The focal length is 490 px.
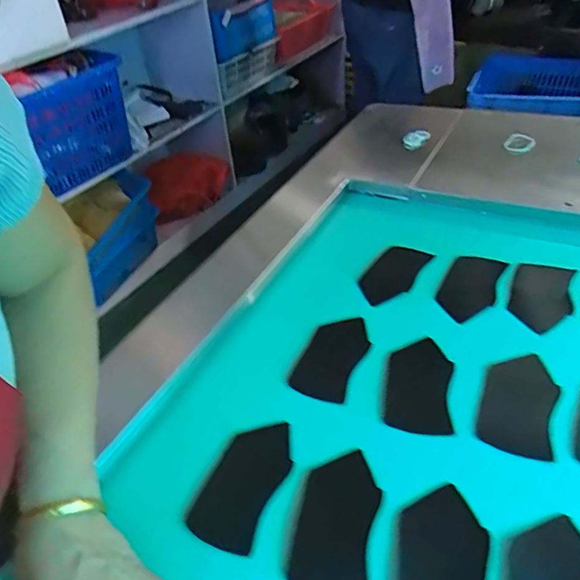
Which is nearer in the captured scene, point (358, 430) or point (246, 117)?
point (358, 430)

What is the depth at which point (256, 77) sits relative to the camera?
85.59 inches

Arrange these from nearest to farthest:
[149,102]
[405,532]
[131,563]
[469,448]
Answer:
[131,563], [405,532], [469,448], [149,102]

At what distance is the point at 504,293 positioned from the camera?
0.617 meters

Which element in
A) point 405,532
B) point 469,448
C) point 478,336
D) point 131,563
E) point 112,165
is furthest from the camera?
point 112,165

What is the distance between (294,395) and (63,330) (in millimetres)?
245

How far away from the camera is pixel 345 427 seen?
484mm

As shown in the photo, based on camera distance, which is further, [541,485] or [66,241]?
[541,485]

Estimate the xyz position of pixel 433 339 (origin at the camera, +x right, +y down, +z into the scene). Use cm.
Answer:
(17.0, 5.9, 57.9)

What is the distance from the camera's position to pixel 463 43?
2551 millimetres

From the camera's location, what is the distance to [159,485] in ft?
1.443

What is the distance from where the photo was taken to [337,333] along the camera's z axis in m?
0.587

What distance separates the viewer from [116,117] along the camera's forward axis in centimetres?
168.6

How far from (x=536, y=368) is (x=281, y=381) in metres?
0.281

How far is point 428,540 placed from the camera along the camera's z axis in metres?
0.391

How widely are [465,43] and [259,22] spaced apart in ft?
3.468

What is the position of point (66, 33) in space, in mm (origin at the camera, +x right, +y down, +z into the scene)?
(-668, -762, 1490)

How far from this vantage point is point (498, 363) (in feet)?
1.789

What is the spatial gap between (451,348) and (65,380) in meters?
0.409

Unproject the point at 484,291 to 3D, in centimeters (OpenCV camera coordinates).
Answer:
(24.9, 0.3, 63.3)

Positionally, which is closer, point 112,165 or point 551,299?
point 551,299

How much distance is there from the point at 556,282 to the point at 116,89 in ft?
5.170

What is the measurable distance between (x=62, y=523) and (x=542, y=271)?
2.067 feet
